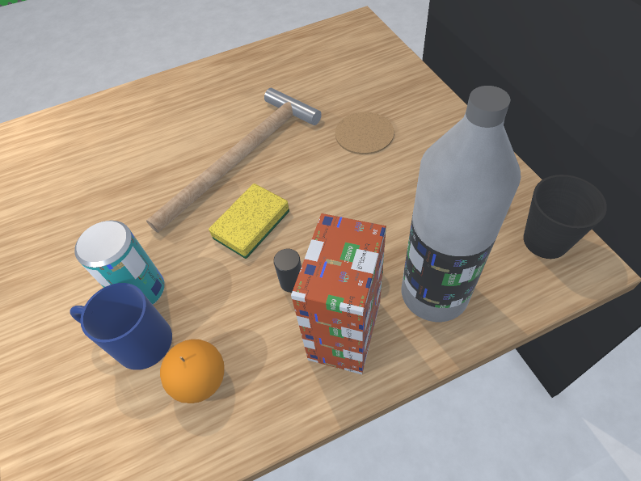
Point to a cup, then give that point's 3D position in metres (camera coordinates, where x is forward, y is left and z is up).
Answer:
(563,208), at (0.623, -0.327, 0.043)

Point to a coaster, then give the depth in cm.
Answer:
(364,132), 78.1 cm

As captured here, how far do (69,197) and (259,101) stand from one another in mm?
362

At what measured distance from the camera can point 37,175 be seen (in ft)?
2.570

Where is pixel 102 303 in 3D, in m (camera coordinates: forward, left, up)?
(0.552, 0.259, -0.075)

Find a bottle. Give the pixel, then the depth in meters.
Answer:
(459, 208), 0.399 meters

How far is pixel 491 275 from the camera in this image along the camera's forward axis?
61.7 cm

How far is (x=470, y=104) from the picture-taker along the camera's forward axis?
14.01 inches

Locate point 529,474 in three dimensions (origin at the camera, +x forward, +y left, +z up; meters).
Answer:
(1.160, -0.524, -0.585)

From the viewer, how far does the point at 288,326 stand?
0.596 meters

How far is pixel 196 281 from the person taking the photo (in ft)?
2.112

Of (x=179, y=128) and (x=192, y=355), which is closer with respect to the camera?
(x=192, y=355)

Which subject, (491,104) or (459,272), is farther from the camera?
(459,272)

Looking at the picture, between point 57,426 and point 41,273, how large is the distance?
0.758ft

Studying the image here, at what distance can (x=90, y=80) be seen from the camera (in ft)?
7.282

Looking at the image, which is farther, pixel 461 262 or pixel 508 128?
pixel 508 128

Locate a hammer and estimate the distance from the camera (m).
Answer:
[235, 155], 0.747 m

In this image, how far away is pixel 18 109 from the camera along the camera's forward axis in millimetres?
2131

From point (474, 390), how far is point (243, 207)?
933 millimetres

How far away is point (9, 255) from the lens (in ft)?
2.273

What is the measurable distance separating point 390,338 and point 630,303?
56.8 centimetres
